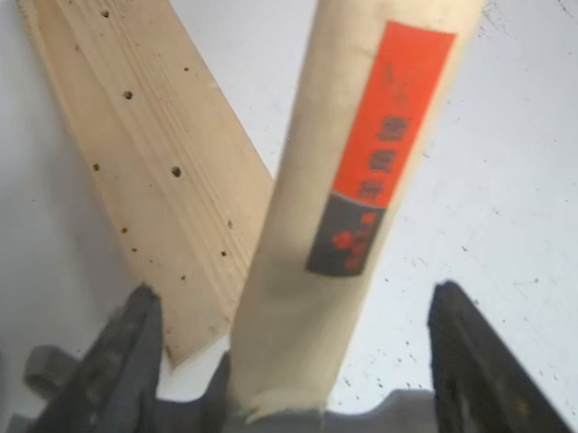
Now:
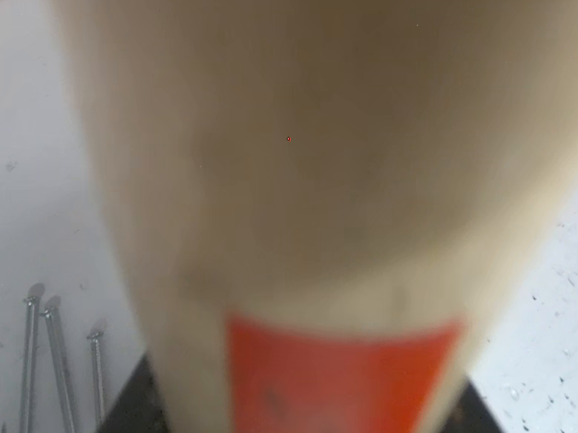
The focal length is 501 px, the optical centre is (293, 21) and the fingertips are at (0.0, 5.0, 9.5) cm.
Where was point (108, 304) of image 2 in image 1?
[5, 326]
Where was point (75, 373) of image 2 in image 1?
out of view
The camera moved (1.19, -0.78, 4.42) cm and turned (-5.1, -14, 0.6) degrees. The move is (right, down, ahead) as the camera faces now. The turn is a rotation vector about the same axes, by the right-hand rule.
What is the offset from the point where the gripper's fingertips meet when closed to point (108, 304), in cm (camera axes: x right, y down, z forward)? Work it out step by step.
Same point in image 1: (5, 326)
Lens distortion: small
Corrected for the turn = (5, 326) rotated by (5.1, 14, -0.6) degrees = (162, 245)
Disparity in y = 245 − 304 = -59 px
Pixels from centre = 245 − 21 = 224 px
Depth = (focal length × move down − pixels from centre × move ahead) / disparity = (501 × (-0.78) − 224 × 4.42) / (-59) = (-390.78 − 990.08) / (-59) = -1380.86 / (-59) = 23.4 cm
Right of the camera ≈ -8.6 cm
Down from the camera ≈ 12.4 cm
From the fingertips = (right, down, depth) − fingertips = (-8.6, 12.4, 23.4) − (0.0, 5.0, 9.5) = (-8.6, 7.4, 13.9) cm
Would the fingertips close on that exact spot? no
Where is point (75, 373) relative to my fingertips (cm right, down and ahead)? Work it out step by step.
Same point in image 1: out of view, so can't triangulate
Depth by eye ≈ 21.5 cm
Right of the camera ≈ -9.4 cm
Down from the camera ≈ 14.2 cm
From the fingertips = (right, down, depth) − fingertips = (-9.4, 14.2, 21.5) − (0.0, 5.0, 9.5) = (-9.4, 9.2, 12.0) cm
Would the fingertips close on that exact spot? no
